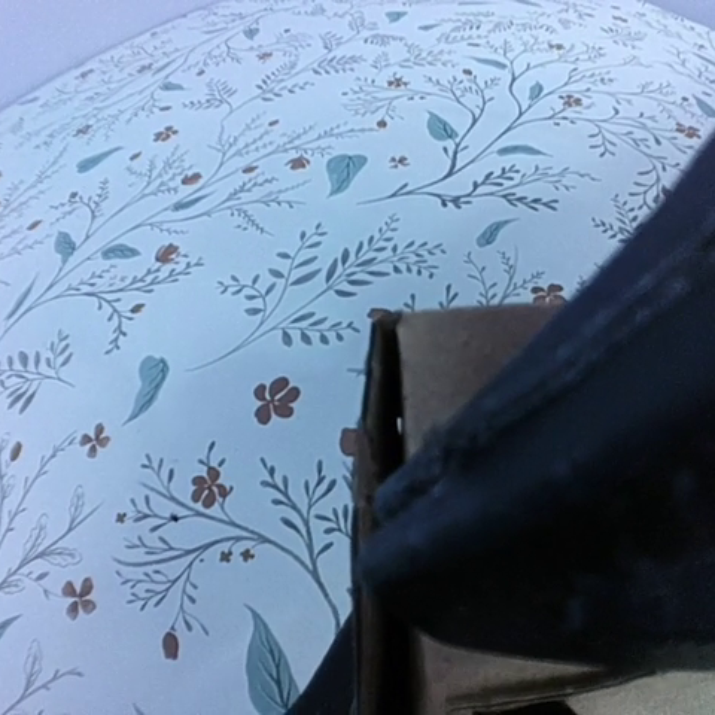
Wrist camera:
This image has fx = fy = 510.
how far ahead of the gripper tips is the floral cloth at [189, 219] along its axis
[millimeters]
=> Estimated 153 mm.
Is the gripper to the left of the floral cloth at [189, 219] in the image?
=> no
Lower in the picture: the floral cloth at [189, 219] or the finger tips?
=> In the picture, the finger tips appear lower than the floral cloth at [189, 219].
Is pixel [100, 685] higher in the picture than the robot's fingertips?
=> No.
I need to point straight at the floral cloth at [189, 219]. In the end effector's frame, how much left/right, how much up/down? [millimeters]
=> Move 110 mm left and 53 mm up.
